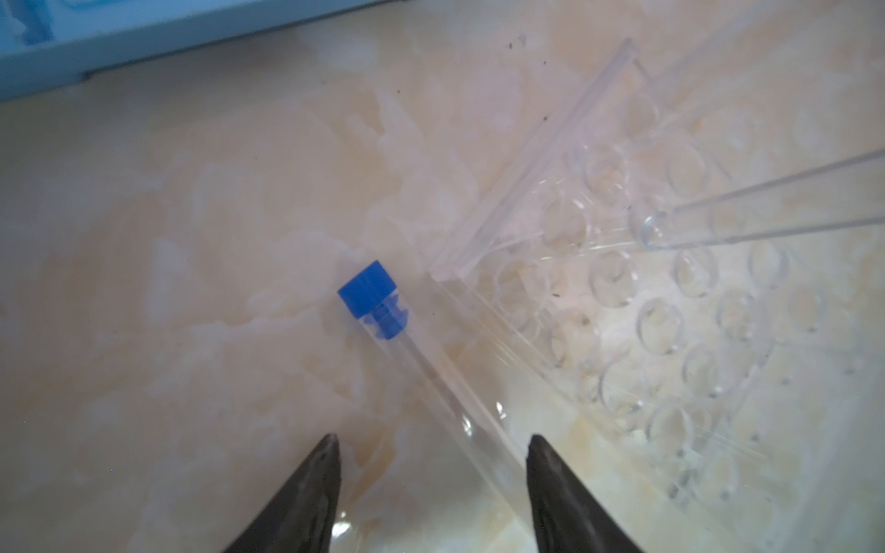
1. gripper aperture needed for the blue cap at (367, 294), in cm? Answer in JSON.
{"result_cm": 1.4}
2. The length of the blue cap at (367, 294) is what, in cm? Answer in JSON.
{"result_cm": 2.2}
